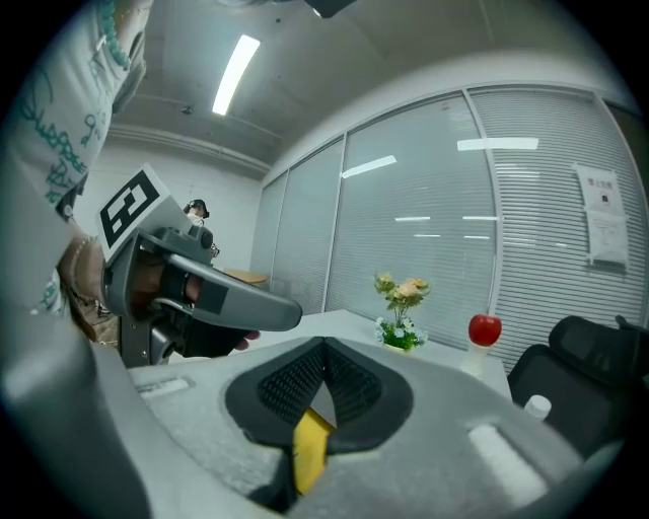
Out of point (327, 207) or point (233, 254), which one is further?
point (233, 254)

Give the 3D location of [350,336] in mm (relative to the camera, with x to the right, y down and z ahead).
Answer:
(128, 366, 709)

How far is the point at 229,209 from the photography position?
2.733 m

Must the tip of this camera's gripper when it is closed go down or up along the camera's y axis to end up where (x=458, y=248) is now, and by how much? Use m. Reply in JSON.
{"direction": "up", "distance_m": 0.120}

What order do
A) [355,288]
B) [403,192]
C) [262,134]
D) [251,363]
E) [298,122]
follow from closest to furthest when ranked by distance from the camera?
[251,363], [403,192], [355,288], [298,122], [262,134]

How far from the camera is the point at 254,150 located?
8.812 feet

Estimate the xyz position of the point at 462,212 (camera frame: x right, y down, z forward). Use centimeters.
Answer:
(73.0, -26.2, 62.8)

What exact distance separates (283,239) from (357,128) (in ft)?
5.112

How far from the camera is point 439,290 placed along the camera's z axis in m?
0.700

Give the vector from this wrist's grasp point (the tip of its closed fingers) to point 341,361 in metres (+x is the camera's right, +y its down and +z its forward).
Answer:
(0.017, 0.005, -0.026)

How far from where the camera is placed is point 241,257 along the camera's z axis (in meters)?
2.896

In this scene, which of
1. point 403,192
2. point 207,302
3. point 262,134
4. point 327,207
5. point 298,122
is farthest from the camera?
point 262,134

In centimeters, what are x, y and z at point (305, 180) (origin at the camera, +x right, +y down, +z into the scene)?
(-23.2, -100.7, 177.1)

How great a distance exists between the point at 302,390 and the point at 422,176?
1131 mm

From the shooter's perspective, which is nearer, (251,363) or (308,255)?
(251,363)

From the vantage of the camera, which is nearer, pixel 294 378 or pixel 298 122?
pixel 294 378

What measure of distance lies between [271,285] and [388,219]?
180.8 centimetres

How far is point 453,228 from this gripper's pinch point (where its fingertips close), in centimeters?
91.9

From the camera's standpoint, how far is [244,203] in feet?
9.499

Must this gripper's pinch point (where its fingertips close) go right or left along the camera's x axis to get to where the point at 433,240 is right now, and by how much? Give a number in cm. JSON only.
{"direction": "right", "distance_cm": 61.3}

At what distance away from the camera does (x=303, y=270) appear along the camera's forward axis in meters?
1.608

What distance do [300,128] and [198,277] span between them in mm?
3040

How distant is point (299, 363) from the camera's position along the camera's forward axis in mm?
74

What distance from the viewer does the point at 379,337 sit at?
0.486 m

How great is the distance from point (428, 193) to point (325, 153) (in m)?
1.309

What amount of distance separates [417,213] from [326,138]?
150.9cm

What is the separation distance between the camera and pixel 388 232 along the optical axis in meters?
0.957
